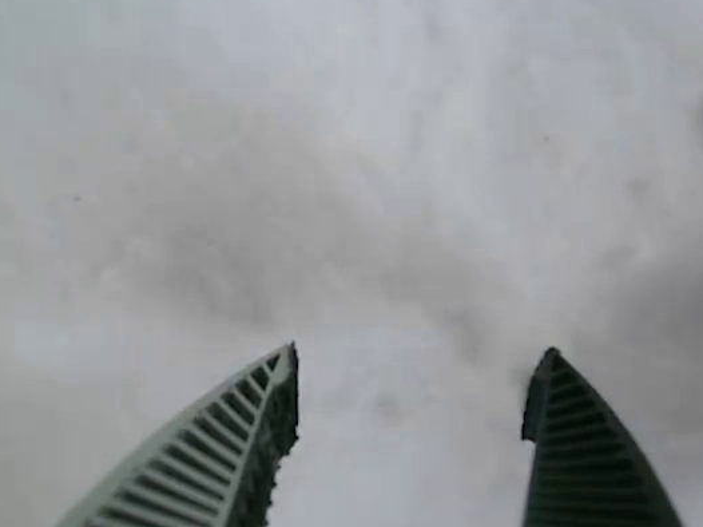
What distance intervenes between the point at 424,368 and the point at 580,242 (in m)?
0.043

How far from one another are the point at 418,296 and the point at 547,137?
4.2 cm

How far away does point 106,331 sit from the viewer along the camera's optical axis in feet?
0.447

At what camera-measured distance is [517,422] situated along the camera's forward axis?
13.9 cm

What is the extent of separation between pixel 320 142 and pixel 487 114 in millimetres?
35

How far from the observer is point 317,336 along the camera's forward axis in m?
0.136

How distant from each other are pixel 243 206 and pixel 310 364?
3.9 cm

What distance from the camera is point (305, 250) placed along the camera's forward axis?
13.1 cm

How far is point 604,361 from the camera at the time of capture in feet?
0.445

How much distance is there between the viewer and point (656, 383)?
0.137 metres

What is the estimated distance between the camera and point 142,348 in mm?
137

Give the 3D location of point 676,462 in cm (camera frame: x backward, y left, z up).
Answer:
(-14.1, -7.4, -4.5)

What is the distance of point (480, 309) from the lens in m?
0.134

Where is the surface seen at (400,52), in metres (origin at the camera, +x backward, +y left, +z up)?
(-0.122, -0.010, 0.042)

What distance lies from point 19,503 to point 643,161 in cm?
16.3

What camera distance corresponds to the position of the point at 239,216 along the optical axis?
13.0 centimetres

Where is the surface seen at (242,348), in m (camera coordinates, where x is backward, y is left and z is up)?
(-0.137, 0.025, -0.019)

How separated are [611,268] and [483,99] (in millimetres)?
45
